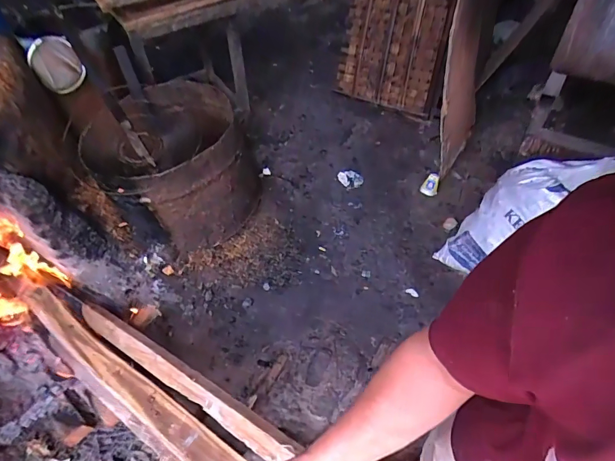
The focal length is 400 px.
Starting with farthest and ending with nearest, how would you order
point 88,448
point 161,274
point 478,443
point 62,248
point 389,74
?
1. point 389,74
2. point 161,274
3. point 62,248
4. point 88,448
5. point 478,443

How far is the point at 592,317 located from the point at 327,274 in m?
1.327

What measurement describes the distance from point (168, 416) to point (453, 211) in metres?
1.355

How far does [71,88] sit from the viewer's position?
1446 millimetres

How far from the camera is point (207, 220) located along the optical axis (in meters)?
1.419

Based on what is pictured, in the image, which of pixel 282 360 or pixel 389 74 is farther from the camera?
pixel 389 74

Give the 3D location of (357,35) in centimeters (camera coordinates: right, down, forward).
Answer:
(25.4, -99.7, 202.6)

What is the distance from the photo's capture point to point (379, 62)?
1.949 m

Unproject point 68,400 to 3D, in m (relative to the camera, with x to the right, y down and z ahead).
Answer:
(-0.693, 0.493, 1.147)

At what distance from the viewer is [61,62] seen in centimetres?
141.0

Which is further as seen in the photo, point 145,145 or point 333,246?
point 333,246

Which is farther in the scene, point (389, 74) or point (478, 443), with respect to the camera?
point (389, 74)

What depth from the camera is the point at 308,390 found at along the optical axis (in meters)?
1.239

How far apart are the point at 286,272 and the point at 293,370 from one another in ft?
1.237

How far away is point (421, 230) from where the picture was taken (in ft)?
5.292

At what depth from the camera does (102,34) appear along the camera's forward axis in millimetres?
1439

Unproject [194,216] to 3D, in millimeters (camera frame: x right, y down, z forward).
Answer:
(-396, -49, 1381)

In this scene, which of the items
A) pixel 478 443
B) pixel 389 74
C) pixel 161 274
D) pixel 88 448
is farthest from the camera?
pixel 389 74

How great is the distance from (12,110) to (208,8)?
0.797m

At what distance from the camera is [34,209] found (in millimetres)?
1192

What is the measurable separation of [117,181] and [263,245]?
1.918ft

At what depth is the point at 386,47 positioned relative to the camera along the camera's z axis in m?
1.901

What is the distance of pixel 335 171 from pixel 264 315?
2.509ft
